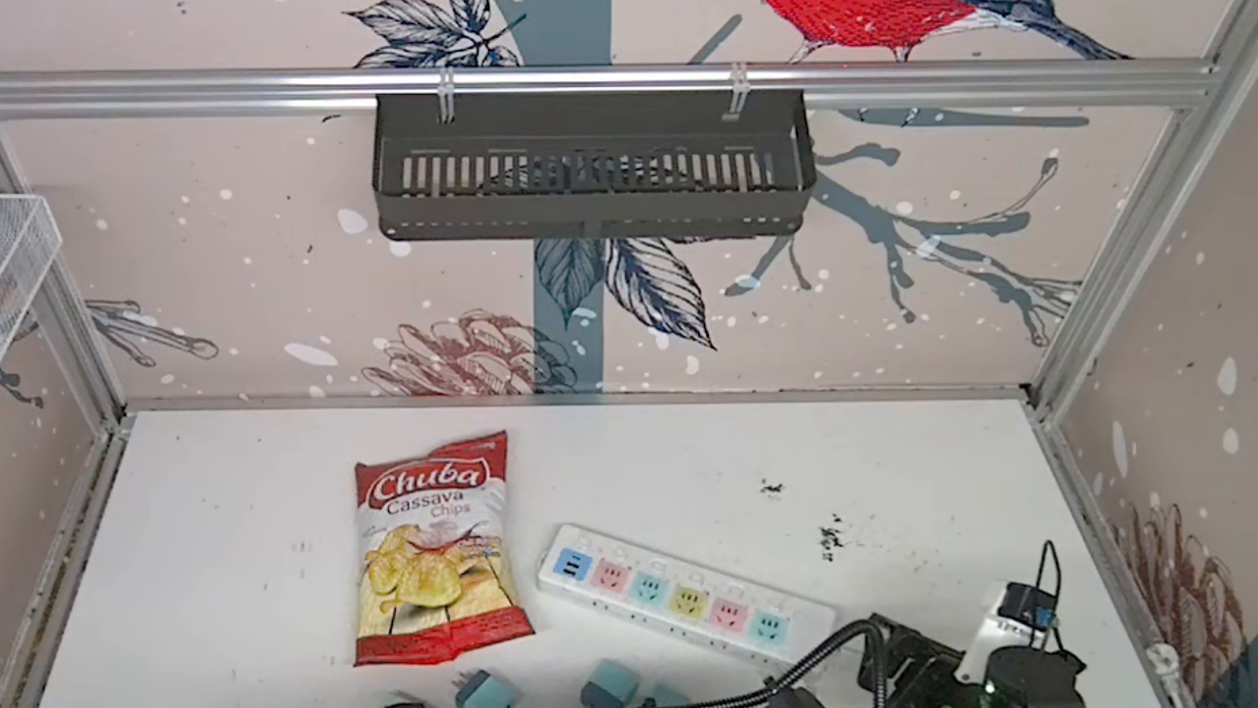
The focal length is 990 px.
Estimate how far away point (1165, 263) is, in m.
1.05
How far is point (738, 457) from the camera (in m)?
1.17
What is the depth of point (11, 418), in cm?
109.7
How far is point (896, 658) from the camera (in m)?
0.81
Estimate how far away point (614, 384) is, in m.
1.26
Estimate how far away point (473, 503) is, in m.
1.06
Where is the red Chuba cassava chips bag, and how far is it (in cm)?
(437, 574), 100.9 cm
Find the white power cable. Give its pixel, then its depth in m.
(1166, 657), 1.020 m
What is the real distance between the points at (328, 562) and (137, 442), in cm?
32.4
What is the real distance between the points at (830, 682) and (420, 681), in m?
0.40
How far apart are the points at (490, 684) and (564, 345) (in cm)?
46.2
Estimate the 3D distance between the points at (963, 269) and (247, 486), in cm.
87.0
